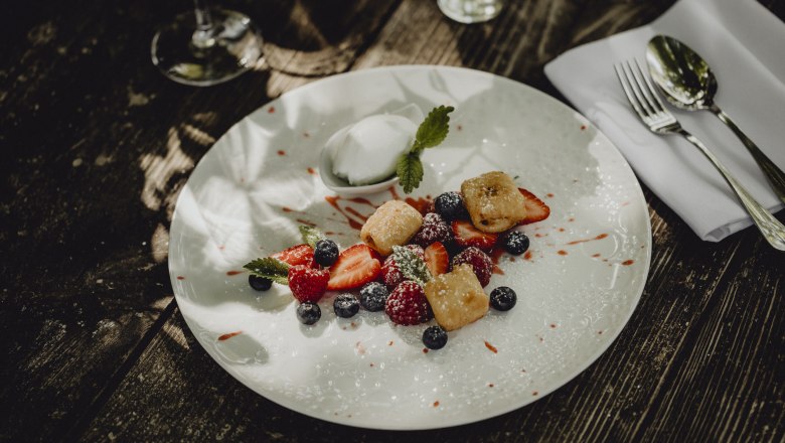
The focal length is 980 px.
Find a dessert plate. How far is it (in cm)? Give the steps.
Pixel: (366, 344)
Edges: (169, 264), (648, 240)
Apparent span = √((648 − 169)² + (264 − 240)²) = 480 px
Actual span ≈ 27.4 cm
Depth = focal length × actual span ÷ apparent span = 980 × 27.4 ÷ 480 = 55.9 cm
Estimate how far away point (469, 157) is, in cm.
61.6
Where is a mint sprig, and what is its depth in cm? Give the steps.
Pixel: (421, 144)
Edges: (401, 185), (446, 106)
Apparent span = √((446 − 401)² + (185 − 106)²) = 91 px
Actual span ≈ 5.5 cm
Depth = focal length × actual span ÷ apparent span = 980 × 5.5 ÷ 91 = 59.2 cm
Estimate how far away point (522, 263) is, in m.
0.559
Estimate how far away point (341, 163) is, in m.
0.604
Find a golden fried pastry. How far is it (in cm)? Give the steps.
Pixel: (493, 201)
Edges: (466, 180), (517, 223)
Apparent span = √((517 − 466)² + (223 − 180)²) = 67 px
Actual span ≈ 3.8 cm
Depth = focal length × actual span ÷ apparent span = 980 × 3.8 ÷ 67 = 55.6 cm
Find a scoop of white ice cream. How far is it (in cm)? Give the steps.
Pixel: (370, 147)
Edges: (332, 170), (421, 114)
Apparent span = √((421 − 332)² + (170 − 114)²) = 105 px
Actual span ≈ 6.5 cm
Depth = focal length × actual span ÷ apparent span = 980 × 6.5 ÷ 105 = 60.7 cm
